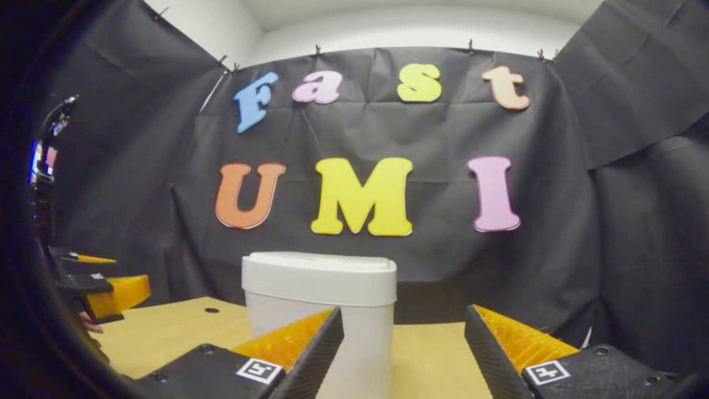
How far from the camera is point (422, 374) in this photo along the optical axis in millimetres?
394

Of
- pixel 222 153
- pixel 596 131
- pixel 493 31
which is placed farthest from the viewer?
pixel 493 31

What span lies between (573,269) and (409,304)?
594mm

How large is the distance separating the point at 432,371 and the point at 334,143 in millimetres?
896

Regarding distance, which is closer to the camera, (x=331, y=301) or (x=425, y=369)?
(x=331, y=301)

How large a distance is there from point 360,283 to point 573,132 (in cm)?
97.2

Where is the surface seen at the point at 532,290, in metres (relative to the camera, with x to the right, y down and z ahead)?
(0.582, 0.358, 0.638)

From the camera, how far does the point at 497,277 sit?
702mm

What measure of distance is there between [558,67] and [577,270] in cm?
98.1

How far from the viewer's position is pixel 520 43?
1.295 metres

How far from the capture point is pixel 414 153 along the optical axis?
34.89 inches

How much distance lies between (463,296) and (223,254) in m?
0.931

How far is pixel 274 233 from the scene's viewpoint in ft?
3.003

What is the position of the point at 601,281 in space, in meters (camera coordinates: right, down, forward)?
(0.834, 0.335, 0.509)

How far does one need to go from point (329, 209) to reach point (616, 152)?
103.3 centimetres

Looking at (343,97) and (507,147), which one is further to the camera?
(343,97)

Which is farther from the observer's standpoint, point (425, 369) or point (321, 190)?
point (321, 190)

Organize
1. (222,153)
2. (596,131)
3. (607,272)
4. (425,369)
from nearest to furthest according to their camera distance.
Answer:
(425,369) < (607,272) < (596,131) < (222,153)

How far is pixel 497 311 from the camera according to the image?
2.215 feet

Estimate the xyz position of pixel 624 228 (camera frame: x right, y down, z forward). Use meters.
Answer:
(0.811, 0.104, 0.426)

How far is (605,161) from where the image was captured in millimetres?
516

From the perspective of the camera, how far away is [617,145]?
44.8 centimetres

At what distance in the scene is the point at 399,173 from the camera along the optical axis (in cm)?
87.2
